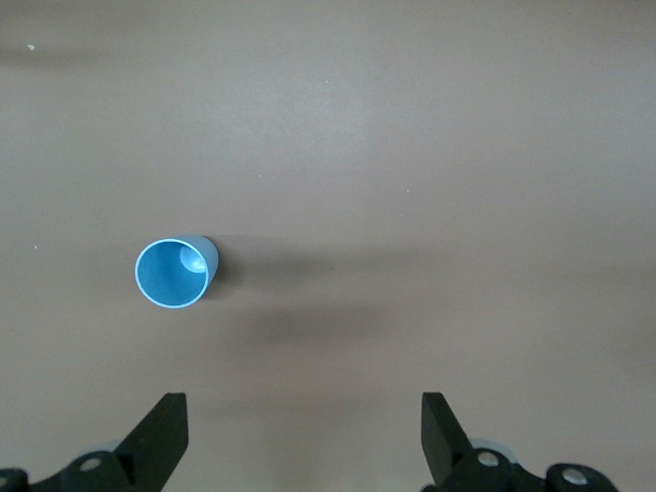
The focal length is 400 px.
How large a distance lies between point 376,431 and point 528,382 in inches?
9.18

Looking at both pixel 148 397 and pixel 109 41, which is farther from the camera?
pixel 148 397

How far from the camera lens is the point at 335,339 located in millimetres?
555

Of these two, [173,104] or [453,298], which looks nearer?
[173,104]

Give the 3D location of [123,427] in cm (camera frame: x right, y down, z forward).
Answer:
(-29.6, 25.3, 56.2)

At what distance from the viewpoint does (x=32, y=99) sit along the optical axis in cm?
47.3

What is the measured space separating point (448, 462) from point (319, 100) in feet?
1.480

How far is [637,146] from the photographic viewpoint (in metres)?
0.519

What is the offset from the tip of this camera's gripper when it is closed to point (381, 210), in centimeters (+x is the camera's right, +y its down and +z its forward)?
(7.7, -11.5, 36.1)

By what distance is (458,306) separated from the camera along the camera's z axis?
0.552m

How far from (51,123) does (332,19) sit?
1.190ft

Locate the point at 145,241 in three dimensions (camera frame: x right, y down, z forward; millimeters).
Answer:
(-244, -12, 519)

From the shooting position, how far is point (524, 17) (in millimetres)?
478

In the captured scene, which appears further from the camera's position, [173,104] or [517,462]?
[517,462]

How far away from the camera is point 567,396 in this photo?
585 mm

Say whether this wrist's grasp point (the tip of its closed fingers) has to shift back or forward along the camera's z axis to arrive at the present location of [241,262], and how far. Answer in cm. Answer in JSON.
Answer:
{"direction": "forward", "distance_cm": 36.6}

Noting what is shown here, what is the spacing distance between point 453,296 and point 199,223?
357mm

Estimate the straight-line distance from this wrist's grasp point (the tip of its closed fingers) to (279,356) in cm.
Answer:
40.6

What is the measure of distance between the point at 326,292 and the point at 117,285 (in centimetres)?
28.0

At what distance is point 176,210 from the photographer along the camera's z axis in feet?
1.685

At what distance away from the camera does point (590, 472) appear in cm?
9.6

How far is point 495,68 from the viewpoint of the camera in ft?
1.604

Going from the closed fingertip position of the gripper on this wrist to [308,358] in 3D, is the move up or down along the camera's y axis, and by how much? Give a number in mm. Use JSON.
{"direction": "down", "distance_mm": 89}

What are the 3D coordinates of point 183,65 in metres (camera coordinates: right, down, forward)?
(-0.176, -0.222, 0.473)

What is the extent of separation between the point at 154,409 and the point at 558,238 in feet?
1.817
